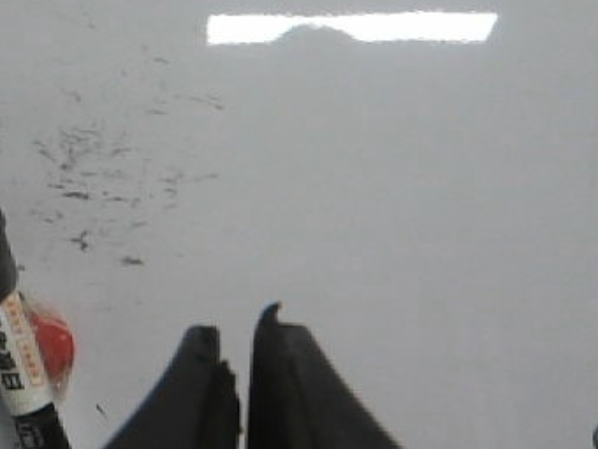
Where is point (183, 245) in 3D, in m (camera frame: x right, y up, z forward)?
(-0.041, -0.008, 0.307)

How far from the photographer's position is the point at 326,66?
0.999ft

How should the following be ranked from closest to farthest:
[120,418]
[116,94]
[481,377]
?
[116,94]
[120,418]
[481,377]

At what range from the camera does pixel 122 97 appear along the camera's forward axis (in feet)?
0.96

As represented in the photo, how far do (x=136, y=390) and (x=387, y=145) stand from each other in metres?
0.13

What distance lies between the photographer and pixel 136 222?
0.992ft

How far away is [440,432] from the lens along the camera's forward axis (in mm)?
335

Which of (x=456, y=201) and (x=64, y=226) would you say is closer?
(x=64, y=226)

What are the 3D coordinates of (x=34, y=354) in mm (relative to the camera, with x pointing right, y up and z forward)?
(-87, -43, 282)

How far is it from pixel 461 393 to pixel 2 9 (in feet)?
0.71

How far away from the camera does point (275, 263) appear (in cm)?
31.3

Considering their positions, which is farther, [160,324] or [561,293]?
[561,293]

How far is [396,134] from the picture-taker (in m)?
0.31

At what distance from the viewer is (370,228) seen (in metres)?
0.32

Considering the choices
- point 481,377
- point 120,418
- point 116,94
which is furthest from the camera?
point 481,377

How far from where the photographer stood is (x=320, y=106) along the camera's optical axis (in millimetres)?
307

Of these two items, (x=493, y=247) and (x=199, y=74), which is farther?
(x=493, y=247)

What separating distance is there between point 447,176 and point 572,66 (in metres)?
0.06

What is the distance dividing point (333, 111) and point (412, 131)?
0.03 metres

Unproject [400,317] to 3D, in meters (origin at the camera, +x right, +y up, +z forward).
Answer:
(0.037, -0.035, 0.325)

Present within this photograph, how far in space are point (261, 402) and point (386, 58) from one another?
210 mm

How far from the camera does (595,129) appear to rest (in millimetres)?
327

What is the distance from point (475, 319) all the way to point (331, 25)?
122 millimetres
